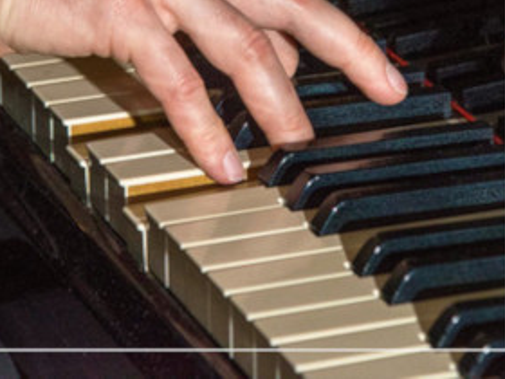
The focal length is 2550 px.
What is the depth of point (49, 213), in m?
0.87
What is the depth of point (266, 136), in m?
0.84
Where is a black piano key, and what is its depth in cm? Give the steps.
Position in the image: (370, 147)
Opposite edges: (260, 170), (489, 127)
Span in the image = √((489 − 260)² + (170 − 127)²) = 233 px
Actual span ≈ 7.6 cm
Depth = focal length × actual span ÷ span in the image = 2550 × 7.6 ÷ 233 = 83.2 cm
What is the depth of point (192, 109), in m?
0.82
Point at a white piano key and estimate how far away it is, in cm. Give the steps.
Position in the image: (235, 257)
Opposite edges: (168, 284), (336, 242)
Span in the image = √((336 − 168)² + (284 − 242)²) = 173 px
Actual span ≈ 5.3 cm
Depth = focal length × actual span ÷ span in the image = 2550 × 5.3 ÷ 173 = 78.1 cm
